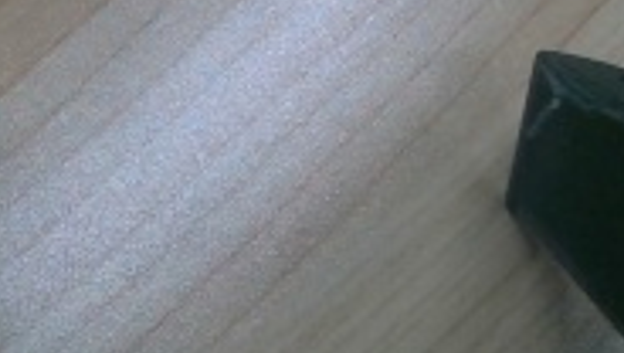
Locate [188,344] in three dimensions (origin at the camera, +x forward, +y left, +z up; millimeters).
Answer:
(98, 17, -22)

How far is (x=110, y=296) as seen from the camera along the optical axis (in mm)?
98

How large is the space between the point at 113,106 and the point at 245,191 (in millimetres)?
23

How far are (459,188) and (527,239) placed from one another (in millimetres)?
11

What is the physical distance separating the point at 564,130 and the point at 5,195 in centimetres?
7.2

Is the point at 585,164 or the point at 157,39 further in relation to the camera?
the point at 157,39

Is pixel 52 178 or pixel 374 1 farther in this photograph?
pixel 374 1

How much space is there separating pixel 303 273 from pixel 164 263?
0.02 m

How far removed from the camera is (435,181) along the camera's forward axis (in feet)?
0.37

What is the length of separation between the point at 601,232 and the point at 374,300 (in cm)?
3.1

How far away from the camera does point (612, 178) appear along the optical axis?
8.5 centimetres

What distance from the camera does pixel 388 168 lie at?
112 millimetres

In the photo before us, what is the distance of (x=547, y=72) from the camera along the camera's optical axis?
9.3cm

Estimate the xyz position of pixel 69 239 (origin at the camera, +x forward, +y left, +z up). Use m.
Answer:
(0.099, 0.034, -0.009)

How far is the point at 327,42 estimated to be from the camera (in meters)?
0.12

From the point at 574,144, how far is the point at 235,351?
0.159 ft

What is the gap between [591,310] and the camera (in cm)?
11.2

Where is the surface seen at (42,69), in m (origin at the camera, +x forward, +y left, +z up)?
(0.106, 0.041, 0.016)

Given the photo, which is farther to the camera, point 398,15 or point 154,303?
point 398,15

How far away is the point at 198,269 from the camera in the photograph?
0.10 meters

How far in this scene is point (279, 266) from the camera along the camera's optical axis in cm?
10.4
